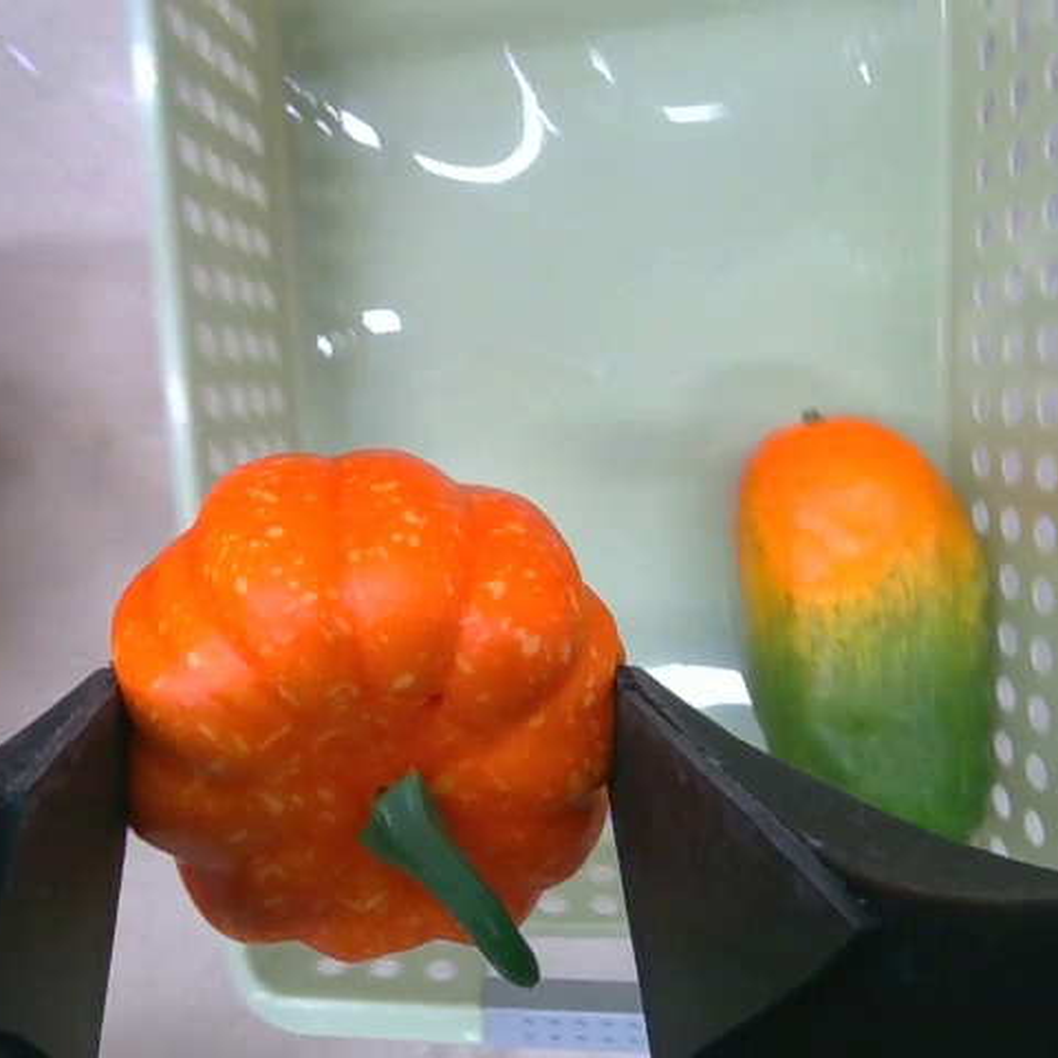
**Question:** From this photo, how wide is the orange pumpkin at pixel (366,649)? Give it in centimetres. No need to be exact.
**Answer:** approximately 7 centimetres

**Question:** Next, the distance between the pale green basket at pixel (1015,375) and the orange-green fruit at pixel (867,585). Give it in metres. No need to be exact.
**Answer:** approximately 0.06 metres

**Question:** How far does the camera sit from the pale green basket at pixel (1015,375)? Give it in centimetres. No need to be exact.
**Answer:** approximately 23 centimetres

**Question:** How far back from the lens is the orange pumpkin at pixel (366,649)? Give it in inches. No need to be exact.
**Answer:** approximately 5 inches

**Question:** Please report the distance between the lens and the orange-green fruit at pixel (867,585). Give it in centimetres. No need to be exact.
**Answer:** approximately 23 centimetres

